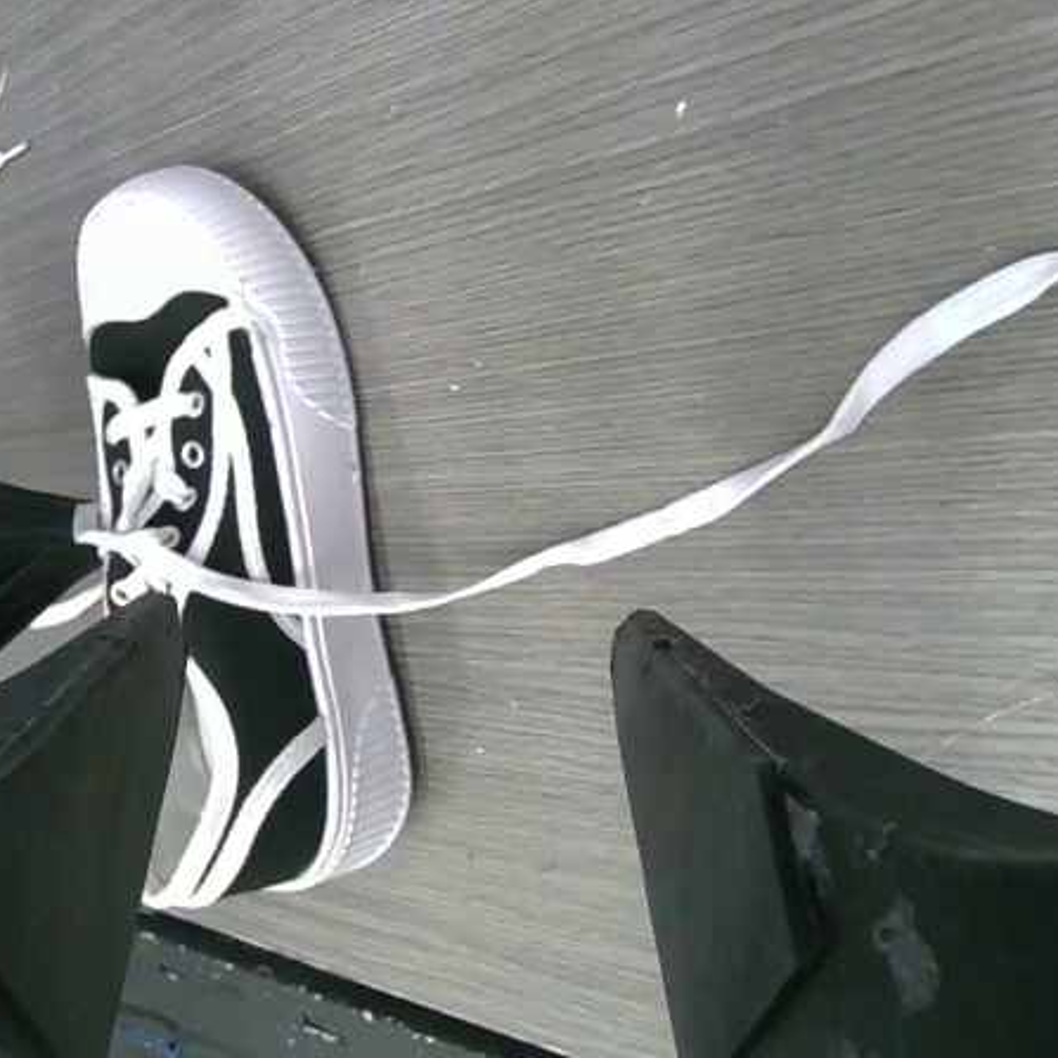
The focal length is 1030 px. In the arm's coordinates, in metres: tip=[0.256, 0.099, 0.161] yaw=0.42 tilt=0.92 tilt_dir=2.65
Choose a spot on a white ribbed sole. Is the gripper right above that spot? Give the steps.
White ribbed sole: pixel (218, 216)
Spot straight below the gripper: (762, 471)
Offset right in the picture ≈ -0.169 m
Offset up in the picture ≈ 0.067 m
Picture right, in the arm's axes = (cos(yaw), sin(yaw)) = (cos(0.42), sin(0.42)) = (0.913, 0.408)
Picture up, in the arm's axes = (-sin(yaw), cos(yaw)) = (-0.408, 0.913)
Move = offset right * picture right + offset up * picture up = -0.169 * (0.913, 0.408) + 0.067 * (-0.408, 0.913) = (-0.182, -0.008) m
New position = tip + move = (0.256, 0.099) + (-0.182, -0.008) = (0.074, 0.091) m
Distance to move = sqrt((-0.182)^2 + (-0.008)^2) = 0.182 m
Lined up (within 0.02 m)? 0.182 >= 0.02, so no
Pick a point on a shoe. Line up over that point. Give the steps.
Shoe: pixel (211, 334)
Spot straight below the gripper: (762, 471)
Offset right in the picture ≈ -0.160 m
Offset up in the picture ≈ 0.030 m
Picture right, in the arm's axes = (cos(yaw), sin(yaw)) = (cos(0.42), sin(0.42)) = (0.913, 0.408)
Picture up, in the arm's axes = (-sin(yaw), cos(yaw)) = (-0.408, 0.913)
Move = offset right * picture right + offset up * picture up = -0.160 * (0.913, 0.408) + 0.030 * (-0.408, 0.913) = (-0.158, -0.038) m
New position = tip + move = (0.256, 0.099) + (-0.158, -0.038) = (0.098, 0.061) m
Distance to move = sqrt((-0.158)^2 + (-0.038)^2) = 0.163 m
Lined up to begin with (within 0.02 m)? 0.163 >= 0.02, so no
